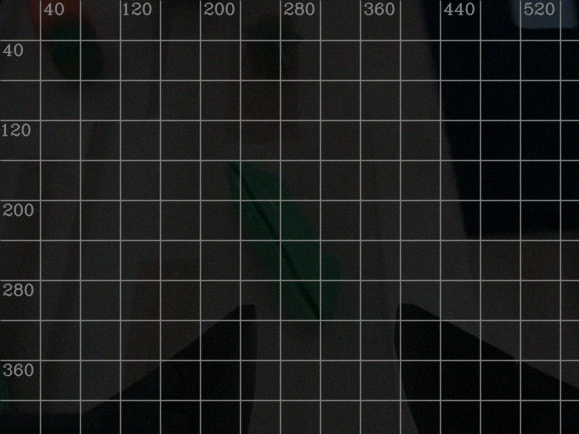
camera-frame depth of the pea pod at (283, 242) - 9 inches
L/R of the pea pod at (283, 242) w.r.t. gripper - left
